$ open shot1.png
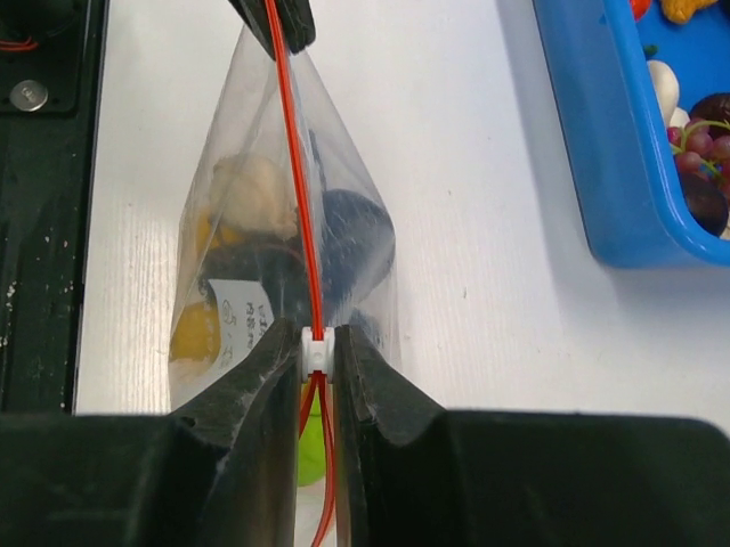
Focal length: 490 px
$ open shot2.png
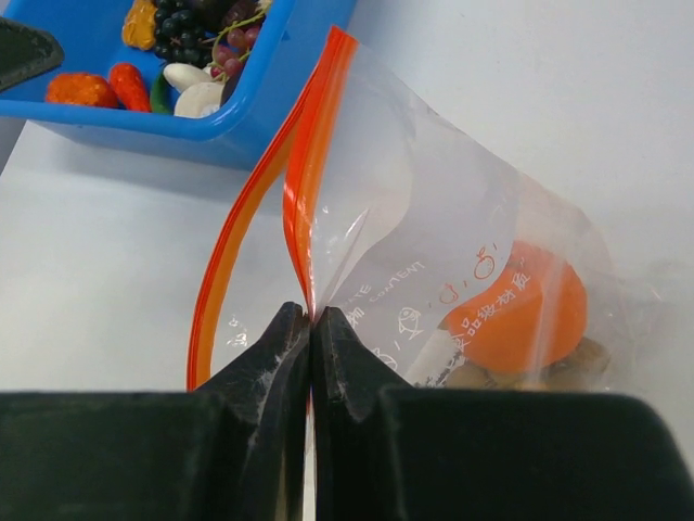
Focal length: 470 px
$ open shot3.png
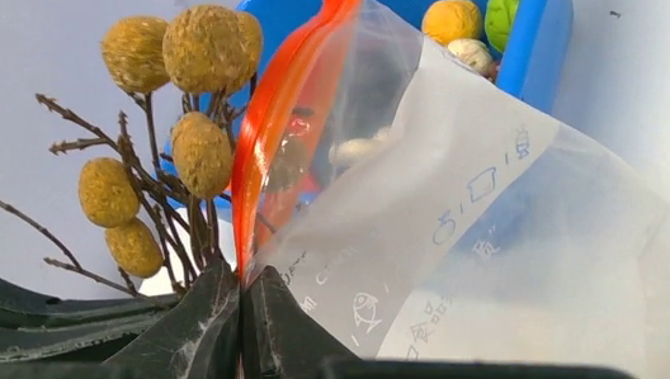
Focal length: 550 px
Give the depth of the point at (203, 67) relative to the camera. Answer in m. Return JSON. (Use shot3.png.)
{"result_m": 0.133}
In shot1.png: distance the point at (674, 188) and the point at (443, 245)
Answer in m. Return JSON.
{"result_m": 0.165}
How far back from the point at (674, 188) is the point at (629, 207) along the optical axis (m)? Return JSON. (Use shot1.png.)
{"result_m": 0.055}
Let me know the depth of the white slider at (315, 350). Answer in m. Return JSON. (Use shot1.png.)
{"result_m": 0.130}
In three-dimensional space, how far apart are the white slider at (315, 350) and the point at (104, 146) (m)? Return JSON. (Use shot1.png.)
{"result_m": 0.358}
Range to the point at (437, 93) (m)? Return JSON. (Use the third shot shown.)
{"result_m": 0.164}
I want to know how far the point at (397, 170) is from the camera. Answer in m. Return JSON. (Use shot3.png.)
{"result_m": 0.156}
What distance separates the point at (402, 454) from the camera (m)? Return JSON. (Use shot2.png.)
{"result_m": 0.034}
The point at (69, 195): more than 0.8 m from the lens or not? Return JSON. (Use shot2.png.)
{"result": false}
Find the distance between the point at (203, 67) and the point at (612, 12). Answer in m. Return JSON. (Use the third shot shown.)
{"result_m": 0.483}
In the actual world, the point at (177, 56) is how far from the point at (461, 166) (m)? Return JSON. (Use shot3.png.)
{"result_m": 0.089}
